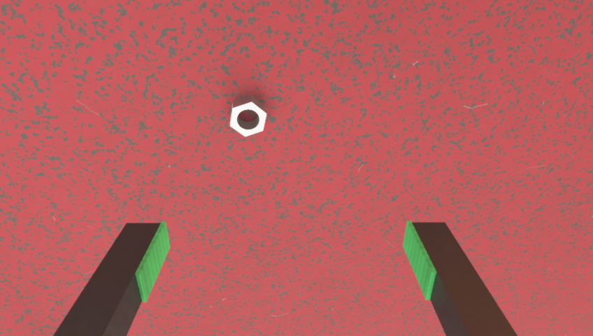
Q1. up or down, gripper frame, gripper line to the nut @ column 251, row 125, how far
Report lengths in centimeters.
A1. 0.4 up

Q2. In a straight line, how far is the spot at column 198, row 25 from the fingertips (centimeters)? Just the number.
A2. 12.2

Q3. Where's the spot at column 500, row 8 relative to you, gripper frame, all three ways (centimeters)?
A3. 11.9 to the right, 6.7 up, 11.4 forward

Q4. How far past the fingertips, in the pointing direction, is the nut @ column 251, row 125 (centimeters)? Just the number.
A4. 10.0

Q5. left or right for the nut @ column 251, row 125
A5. left

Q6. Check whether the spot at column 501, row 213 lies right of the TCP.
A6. yes

